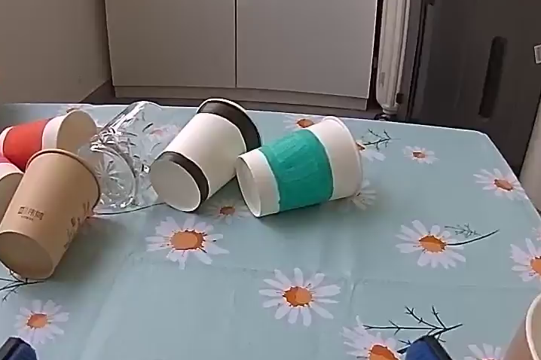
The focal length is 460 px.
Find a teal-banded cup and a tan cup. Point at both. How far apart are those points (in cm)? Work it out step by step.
Teal-banded cup: at (308, 167), depth ≈ 36.9 cm
Tan cup: at (57, 194), depth ≈ 33.6 cm
Difference in the image plane ≈ 19.6 cm
Depth difference = 36.9 - 33.6 = 3.3 cm
Straight-line distance = √(difference in the image plane² + depth difference²) = √(19.6² + 3.3²) = 19.9 cm
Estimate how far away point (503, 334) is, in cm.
27.2
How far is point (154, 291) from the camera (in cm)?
32.8
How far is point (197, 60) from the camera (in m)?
1.693
